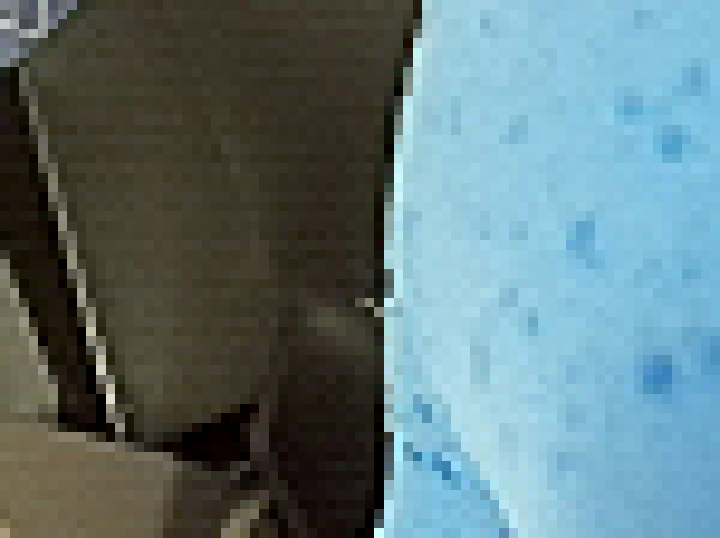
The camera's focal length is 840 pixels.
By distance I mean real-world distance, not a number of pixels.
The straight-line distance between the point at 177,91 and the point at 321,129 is 13.5 cm.
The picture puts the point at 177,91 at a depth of 43.3 cm.
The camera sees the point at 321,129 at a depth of 32.6 cm.
